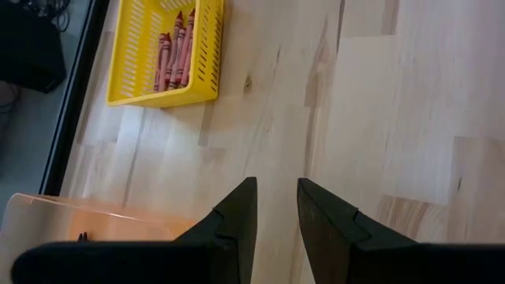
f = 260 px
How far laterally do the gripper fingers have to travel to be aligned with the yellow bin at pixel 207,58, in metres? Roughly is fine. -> Approximately 0.06 m to the left.
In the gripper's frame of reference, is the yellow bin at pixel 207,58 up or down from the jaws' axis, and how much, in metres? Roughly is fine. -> Go 0.05 m up.
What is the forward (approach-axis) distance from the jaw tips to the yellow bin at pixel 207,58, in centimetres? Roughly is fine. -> 16 cm more.
